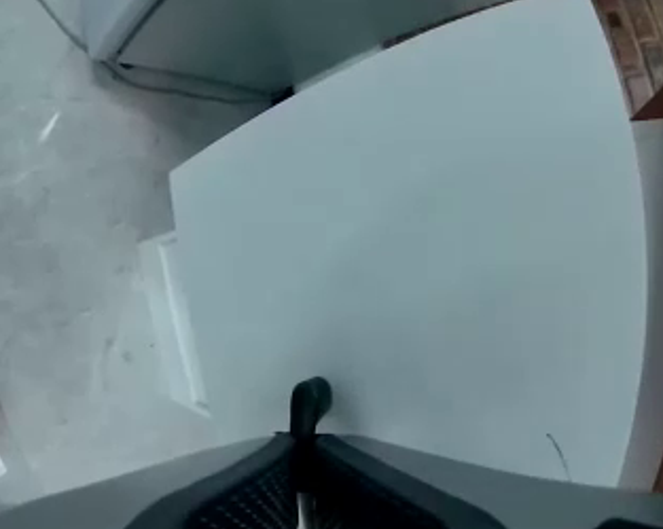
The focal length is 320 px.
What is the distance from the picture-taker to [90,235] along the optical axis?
436 mm

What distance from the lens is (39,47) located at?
0.355 m

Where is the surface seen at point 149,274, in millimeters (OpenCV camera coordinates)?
(-313, 14, 498)

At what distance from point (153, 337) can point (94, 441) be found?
20.8cm

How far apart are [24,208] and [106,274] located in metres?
0.168

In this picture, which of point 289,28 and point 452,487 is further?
point 289,28

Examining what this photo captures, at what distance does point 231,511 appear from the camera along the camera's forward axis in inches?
2.53

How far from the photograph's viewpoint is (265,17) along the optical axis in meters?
0.493

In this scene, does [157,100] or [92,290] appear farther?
[157,100]

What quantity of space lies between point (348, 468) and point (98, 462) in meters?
0.569

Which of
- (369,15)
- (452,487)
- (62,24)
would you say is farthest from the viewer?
(369,15)

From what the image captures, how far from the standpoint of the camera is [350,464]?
8.2 cm

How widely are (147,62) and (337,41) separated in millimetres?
398

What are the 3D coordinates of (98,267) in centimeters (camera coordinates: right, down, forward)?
(-37.9, 0.2, 44.3)

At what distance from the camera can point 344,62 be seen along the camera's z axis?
28.76 inches

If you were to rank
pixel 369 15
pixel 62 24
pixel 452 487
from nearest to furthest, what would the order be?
pixel 452 487, pixel 62 24, pixel 369 15

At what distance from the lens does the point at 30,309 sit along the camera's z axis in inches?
13.81

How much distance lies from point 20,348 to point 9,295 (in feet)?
0.263

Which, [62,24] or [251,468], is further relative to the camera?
[62,24]

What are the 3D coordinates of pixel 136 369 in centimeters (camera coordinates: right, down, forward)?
(-33.7, 18.2, 47.7)

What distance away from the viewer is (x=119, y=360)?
45.5cm

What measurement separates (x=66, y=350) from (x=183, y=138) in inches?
18.02

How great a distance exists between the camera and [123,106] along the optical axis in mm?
490
